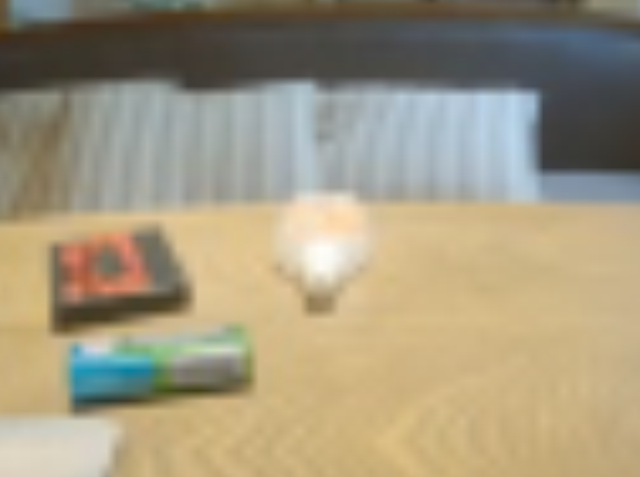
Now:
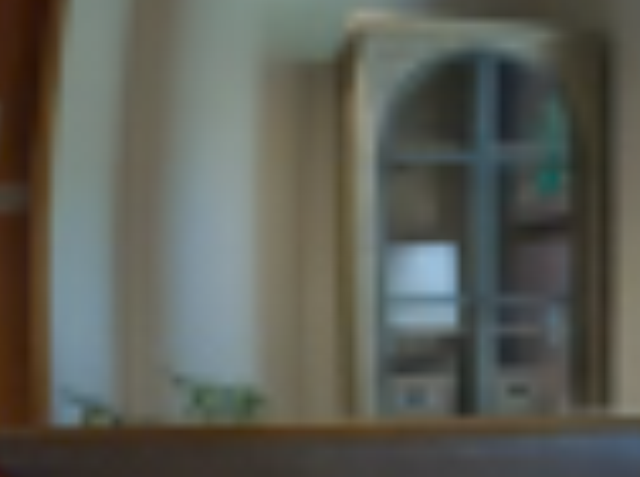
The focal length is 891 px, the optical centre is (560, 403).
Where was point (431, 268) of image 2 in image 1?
out of view
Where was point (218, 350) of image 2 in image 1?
out of view
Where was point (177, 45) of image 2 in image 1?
out of view
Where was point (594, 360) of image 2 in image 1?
out of view
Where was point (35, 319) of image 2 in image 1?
out of view
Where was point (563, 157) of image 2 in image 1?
out of view
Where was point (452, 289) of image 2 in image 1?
out of view
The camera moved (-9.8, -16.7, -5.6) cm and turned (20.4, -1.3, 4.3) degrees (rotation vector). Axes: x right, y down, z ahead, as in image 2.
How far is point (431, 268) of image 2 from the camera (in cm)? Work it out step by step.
Same point in image 1: out of view, so can't triangulate
Depth by eye ≈ 267.9 cm
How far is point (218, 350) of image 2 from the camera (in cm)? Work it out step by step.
Same point in image 1: out of view, so can't triangulate
Depth by eye ≈ 278.0 cm
